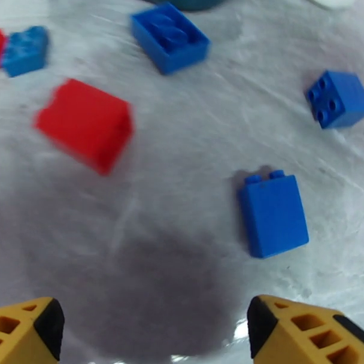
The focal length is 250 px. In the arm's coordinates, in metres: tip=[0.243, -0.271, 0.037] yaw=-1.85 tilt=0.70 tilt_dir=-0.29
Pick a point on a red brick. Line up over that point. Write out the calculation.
Red brick: at (85, 124)
Where the gripper would land: (159, 294)
Error right in the image: about -0.035 m
Error up in the image: about 0.078 m
Image right, in the arm's axes = (cos(yaw), sin(yaw)) = (cos(-1.85), sin(-1.85)) = (-0.276, -0.961)
Image up, in the arm's axes = (-sin(yaw), cos(yaw)) = (0.961, -0.276)
Move = error right * image right + error up * image up = -0.035 * (-0.276, -0.961) + 0.078 * (0.961, -0.276) = (0.085, 0.012) m
Goal = tip + move = (0.243, -0.271) + (0.085, 0.012) = (0.328, -0.259) m
Distance to move = sqrt(0.085^2 + 0.012^2) = 0.086 m
Already lined up (within 0.02 m)? 0.086 >= 0.02, so no
